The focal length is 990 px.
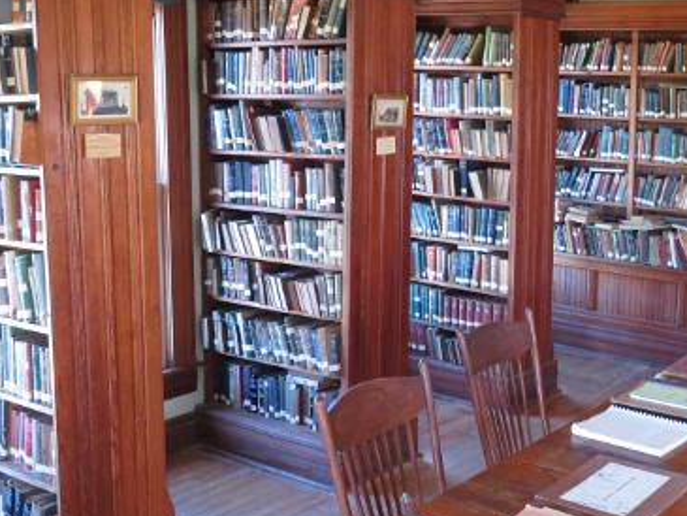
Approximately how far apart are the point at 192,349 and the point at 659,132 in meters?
3.48

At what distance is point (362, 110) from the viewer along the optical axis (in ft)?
14.8

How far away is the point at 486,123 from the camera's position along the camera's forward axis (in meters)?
6.08

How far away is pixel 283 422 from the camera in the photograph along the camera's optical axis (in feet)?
16.5

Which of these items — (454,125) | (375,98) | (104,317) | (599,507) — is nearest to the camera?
(599,507)

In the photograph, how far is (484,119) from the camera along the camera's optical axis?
19.9 feet

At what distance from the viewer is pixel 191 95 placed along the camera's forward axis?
524 cm

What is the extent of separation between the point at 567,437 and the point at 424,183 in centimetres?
360

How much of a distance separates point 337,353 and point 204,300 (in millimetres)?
951

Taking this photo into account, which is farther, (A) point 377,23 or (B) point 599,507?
(A) point 377,23

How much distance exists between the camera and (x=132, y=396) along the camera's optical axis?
368 centimetres

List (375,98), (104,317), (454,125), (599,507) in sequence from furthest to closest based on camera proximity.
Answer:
1. (454,125)
2. (375,98)
3. (104,317)
4. (599,507)

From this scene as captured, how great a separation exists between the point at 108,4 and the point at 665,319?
15.0ft

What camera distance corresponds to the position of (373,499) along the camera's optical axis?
275 centimetres

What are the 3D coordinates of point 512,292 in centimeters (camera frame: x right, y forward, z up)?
(98, 563, -20)

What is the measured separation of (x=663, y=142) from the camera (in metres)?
6.59

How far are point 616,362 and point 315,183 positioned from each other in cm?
296

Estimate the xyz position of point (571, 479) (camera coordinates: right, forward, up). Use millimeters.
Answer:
(572, 2421, -557)

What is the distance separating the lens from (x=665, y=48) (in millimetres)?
6508

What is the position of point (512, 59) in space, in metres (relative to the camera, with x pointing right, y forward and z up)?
(0.95, 5.44, 1.11)

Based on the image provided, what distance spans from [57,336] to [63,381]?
16cm

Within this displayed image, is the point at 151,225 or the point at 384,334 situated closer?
the point at 151,225

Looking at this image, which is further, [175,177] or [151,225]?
[175,177]
